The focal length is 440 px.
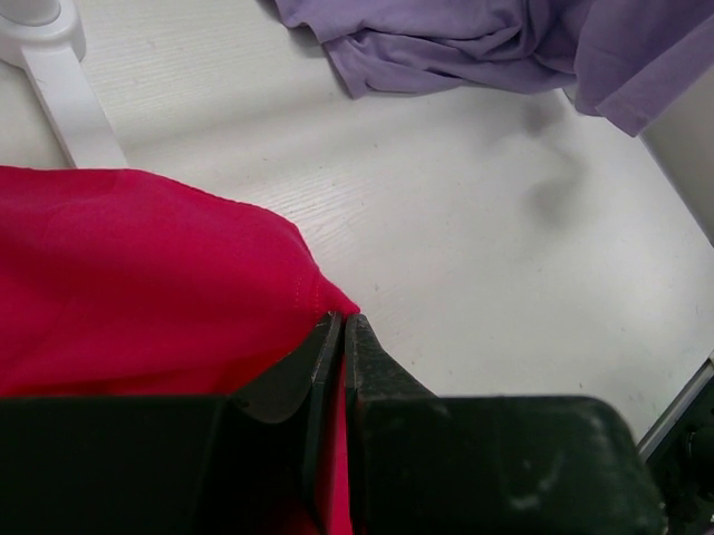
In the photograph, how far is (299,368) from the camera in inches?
3.73

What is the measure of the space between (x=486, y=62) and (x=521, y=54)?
47 mm

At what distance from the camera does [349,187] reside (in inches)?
14.16

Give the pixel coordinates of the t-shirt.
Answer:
(133, 291)

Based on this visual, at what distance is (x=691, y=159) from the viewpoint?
1.848ft

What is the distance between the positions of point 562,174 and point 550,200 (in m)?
0.04

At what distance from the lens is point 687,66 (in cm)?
30.7

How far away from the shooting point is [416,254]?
14.36 inches

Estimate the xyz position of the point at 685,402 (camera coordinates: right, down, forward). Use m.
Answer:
(0.323, 0.128, 0.429)

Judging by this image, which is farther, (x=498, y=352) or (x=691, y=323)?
(x=691, y=323)

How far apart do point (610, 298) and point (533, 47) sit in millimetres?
286

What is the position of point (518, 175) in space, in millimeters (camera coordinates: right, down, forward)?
(161, -100, 442)

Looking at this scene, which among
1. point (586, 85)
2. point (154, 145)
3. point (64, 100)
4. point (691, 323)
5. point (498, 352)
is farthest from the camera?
point (691, 323)

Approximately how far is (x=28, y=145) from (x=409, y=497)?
342 millimetres

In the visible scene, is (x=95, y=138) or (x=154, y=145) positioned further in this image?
(x=154, y=145)

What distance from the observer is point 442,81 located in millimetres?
430

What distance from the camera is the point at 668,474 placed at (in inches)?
15.28

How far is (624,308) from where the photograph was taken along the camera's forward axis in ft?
1.45
